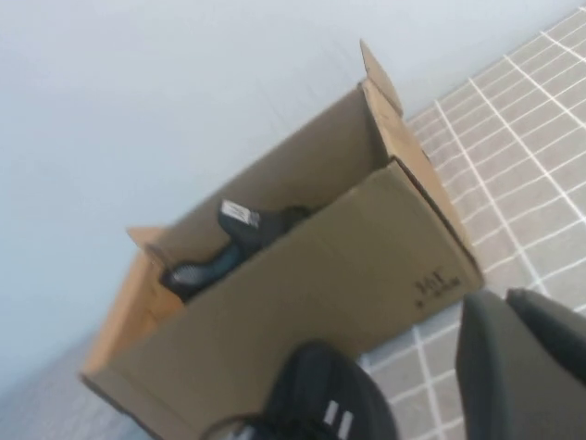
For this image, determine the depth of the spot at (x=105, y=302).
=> The camera is separated from the spot at (x=105, y=302) by 35.4 inches.
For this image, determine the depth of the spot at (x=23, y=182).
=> The camera is separated from the spot at (x=23, y=182) by 30.9 inches.
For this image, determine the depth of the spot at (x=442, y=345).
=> The camera is separated from the spot at (x=442, y=345) by 15.8 inches.
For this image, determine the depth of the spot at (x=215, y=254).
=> The camera is separated from the spot at (x=215, y=254) by 24.6 inches.
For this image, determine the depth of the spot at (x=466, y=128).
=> The camera is separated from the spot at (x=466, y=128) by 24.9 inches.
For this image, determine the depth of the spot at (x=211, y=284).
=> The camera is separated from the spot at (x=211, y=284) by 22.4 inches.
